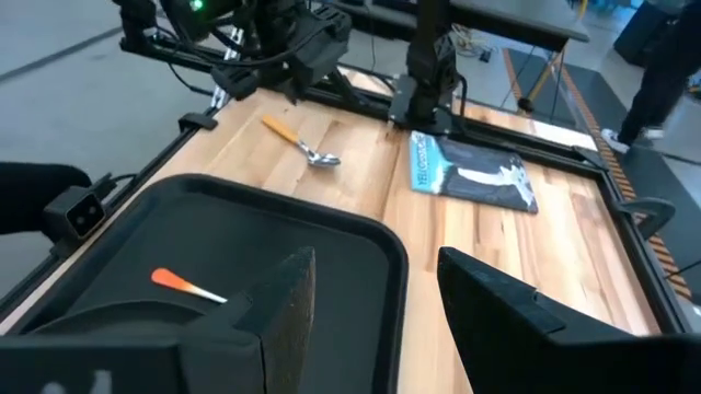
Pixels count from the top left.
Prompt: What's the sideways correction so the jaws line up with the round plate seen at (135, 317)?
Response: Left 22.7 cm.

Prompt: Suppose you drive the end effector forward by 8.8 cm. Would you still come up short of the round plate? Reply YES or NO.
Response: YES.

